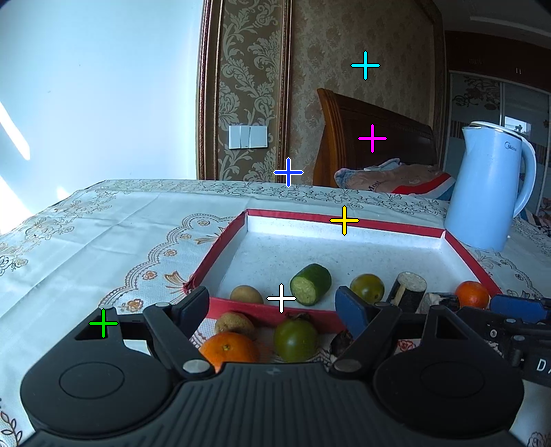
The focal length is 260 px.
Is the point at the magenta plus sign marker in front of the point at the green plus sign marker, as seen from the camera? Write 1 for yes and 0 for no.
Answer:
0
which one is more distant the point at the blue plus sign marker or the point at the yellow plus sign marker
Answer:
the point at the blue plus sign marker
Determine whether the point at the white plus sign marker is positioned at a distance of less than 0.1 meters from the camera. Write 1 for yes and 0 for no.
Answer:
0
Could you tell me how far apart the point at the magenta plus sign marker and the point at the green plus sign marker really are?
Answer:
1.585 meters
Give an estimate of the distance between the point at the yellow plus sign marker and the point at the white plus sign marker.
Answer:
0.166 meters
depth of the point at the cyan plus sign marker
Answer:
1.326 meters
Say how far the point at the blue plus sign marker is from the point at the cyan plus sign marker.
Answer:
0.936 meters
